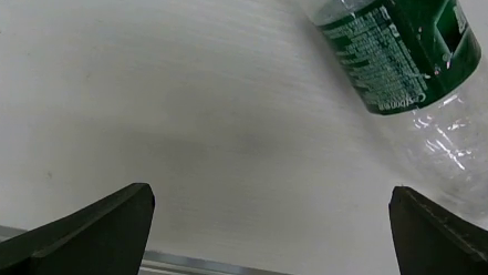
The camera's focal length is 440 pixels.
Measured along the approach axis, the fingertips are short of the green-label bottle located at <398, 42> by 0.071 m.
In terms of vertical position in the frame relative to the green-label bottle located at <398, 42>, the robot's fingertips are further down.
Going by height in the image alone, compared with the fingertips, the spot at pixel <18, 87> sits higher.
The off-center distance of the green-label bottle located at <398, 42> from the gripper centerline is 0.054 m right.
